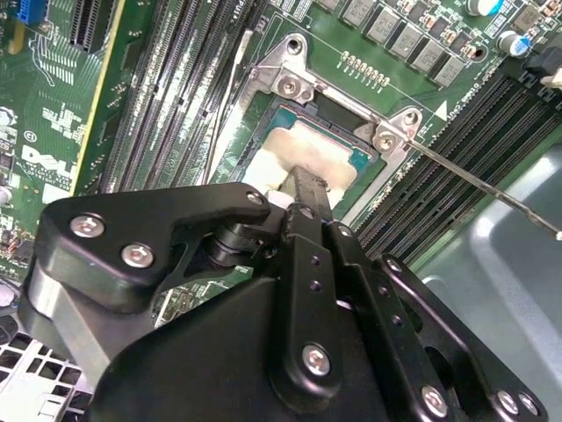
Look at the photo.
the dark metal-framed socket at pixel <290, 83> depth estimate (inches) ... 5.2
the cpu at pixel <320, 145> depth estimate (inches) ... 5.7
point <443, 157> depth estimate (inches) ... 5.9
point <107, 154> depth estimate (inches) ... 5.8
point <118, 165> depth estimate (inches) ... 6.2
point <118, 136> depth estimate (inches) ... 5.8
